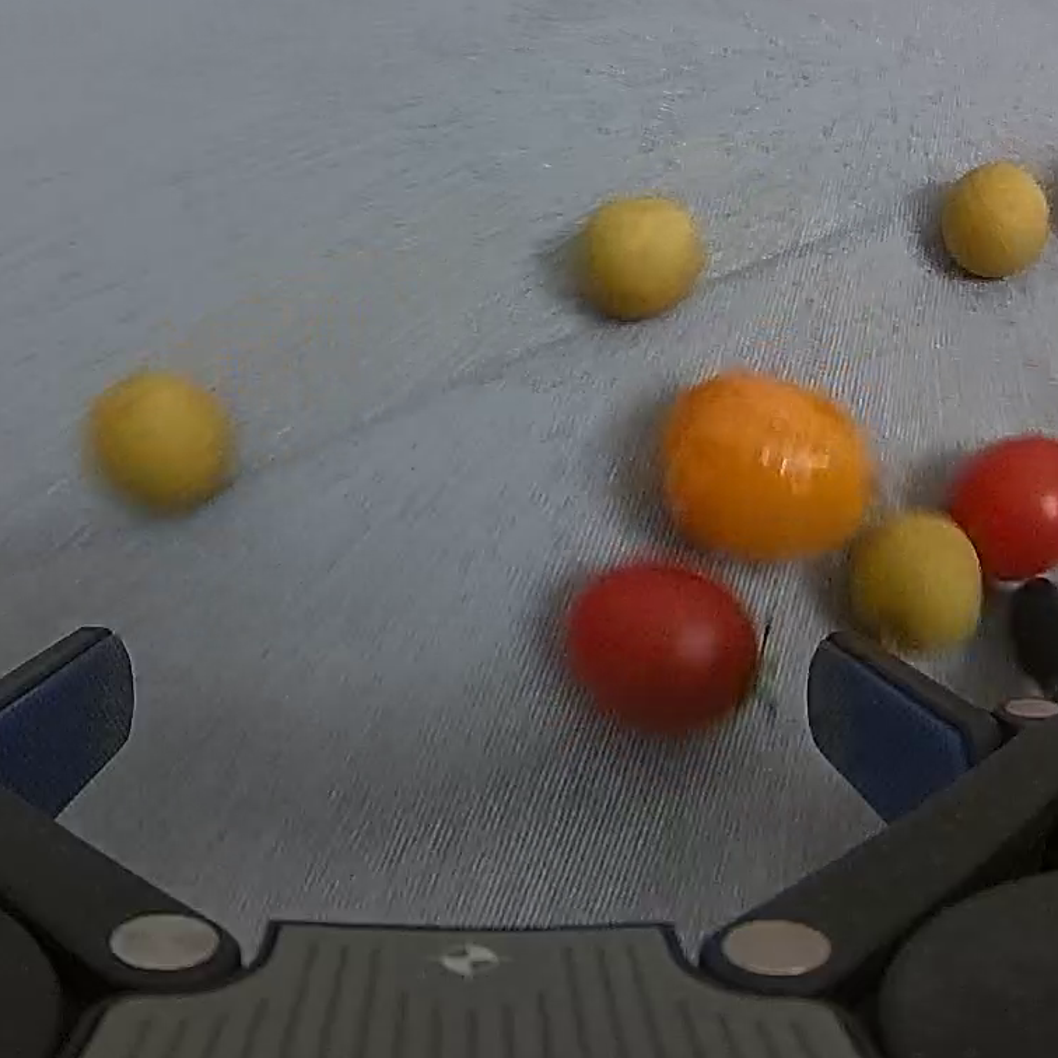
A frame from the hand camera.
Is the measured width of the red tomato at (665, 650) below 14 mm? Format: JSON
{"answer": false}
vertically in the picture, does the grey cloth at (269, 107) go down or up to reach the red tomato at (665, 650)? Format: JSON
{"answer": "down"}
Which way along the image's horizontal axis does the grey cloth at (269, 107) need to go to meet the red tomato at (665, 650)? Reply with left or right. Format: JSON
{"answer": "right"}
